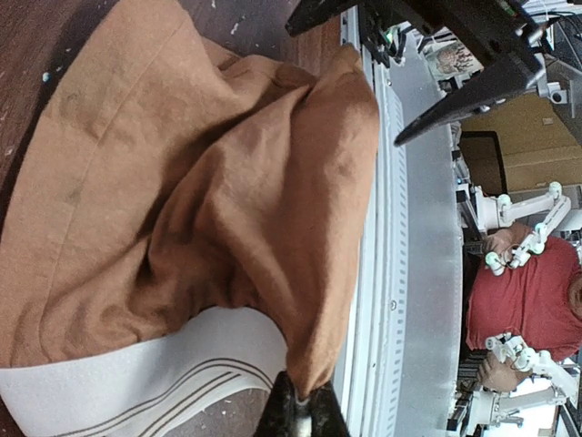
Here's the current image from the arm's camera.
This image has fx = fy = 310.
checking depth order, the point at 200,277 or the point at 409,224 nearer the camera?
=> point at 200,277
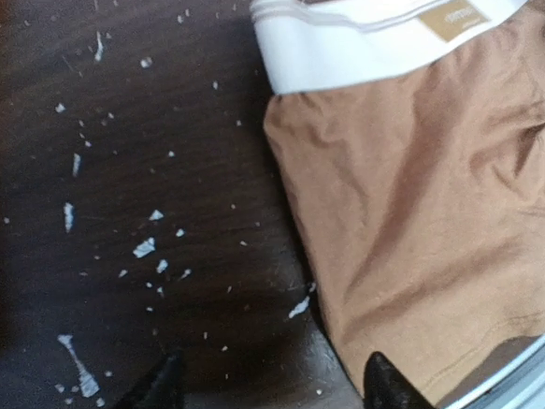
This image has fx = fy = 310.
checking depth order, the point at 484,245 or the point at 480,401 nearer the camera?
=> point at 484,245
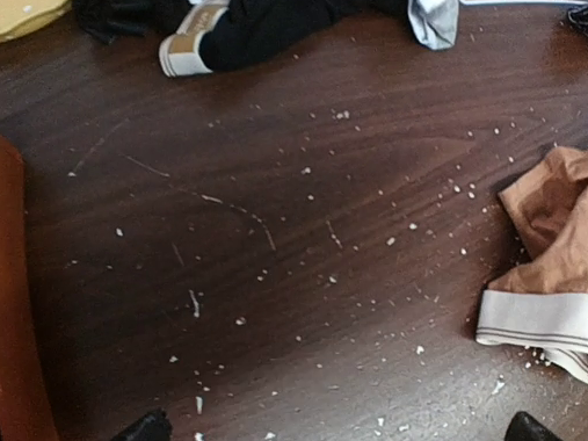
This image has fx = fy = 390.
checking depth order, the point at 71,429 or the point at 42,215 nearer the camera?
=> point at 71,429
